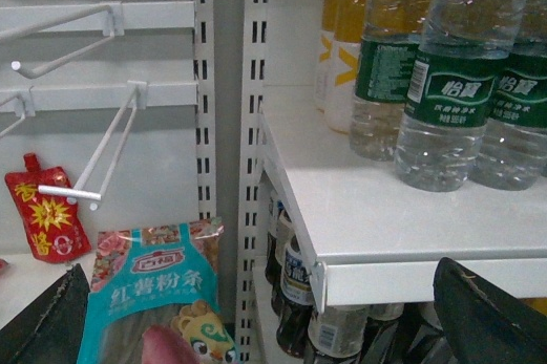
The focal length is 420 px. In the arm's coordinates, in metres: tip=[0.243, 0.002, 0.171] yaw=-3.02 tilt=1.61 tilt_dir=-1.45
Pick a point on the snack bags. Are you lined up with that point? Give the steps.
Snack bags: pixel (158, 339)
Going straight down, the gripper lands: below the image
Error right in the image ~ -0.079 m
Error up in the image ~ 0.261 m
Image right, in the arm's axes = (cos(yaw), sin(yaw)) = (cos(-3.02), sin(-3.02)) = (-0.993, -0.121)
Image up, in the arm's axes = (-sin(yaw), cos(yaw)) = (0.121, -0.993)
Move = error right * image right + error up * image up = -0.079 * (-0.993, -0.121) + 0.261 * (0.121, -0.993) = (0.110, -0.250) m
Target = tip + move = (0.243, 0.002) + (0.110, -0.250) = (0.353, -0.248) m
Length of the move = sqrt(0.110**2 + (-0.250)**2) = 0.273 m
Lined up (within 0.02 m)? 0.273 >= 0.02, so no
